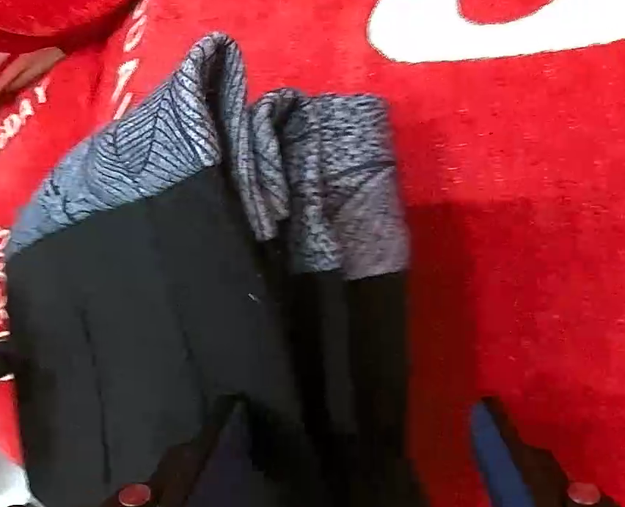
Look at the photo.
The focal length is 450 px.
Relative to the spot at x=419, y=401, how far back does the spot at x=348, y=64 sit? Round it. 3 cm
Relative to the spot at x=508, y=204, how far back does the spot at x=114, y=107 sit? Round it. 17 cm
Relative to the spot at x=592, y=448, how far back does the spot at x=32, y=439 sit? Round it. 11 cm
